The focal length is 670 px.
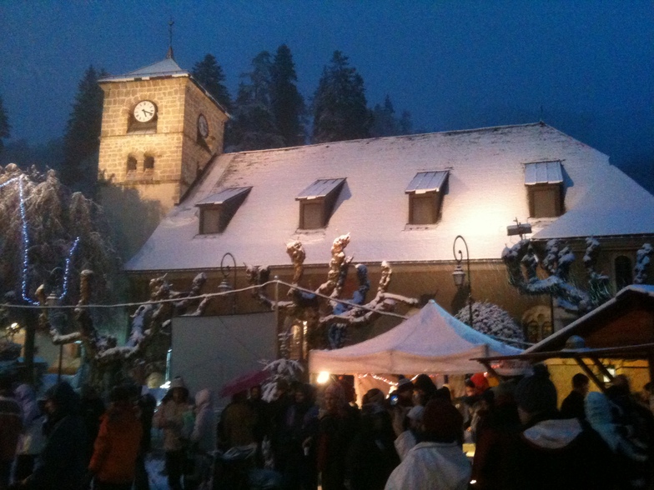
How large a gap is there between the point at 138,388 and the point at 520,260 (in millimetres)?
9887

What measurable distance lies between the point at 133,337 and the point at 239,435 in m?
9.18

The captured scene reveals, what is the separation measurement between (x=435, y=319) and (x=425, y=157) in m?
13.8

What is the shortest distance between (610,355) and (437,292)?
12055mm

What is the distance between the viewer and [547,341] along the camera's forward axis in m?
8.69

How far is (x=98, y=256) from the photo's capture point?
23344 mm

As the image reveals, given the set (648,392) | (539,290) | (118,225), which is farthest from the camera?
(118,225)

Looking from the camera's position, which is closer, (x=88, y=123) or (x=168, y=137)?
(x=168, y=137)

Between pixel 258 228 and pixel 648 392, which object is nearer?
pixel 648 392

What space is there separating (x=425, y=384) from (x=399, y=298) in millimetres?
8512

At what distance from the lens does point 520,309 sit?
19.3m

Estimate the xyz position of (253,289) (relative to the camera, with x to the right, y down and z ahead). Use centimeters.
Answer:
(-181, 110, 1634)

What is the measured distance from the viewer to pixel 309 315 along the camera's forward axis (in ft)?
52.1

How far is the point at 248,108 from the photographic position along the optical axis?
47.4 meters

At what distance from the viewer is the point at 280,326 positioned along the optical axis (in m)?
20.0

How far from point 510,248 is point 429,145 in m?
8.84

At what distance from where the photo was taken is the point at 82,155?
48.0m

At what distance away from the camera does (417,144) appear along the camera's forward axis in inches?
966

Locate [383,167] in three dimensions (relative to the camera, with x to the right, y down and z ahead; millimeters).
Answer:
(2010, -2754, 23750)

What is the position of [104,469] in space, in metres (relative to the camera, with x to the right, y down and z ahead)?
(-2.07, 2.09, 6.18)

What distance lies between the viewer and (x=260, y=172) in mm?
25953

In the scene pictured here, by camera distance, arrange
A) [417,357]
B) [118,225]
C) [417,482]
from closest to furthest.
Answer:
[417,482], [417,357], [118,225]

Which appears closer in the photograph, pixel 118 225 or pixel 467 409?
pixel 467 409
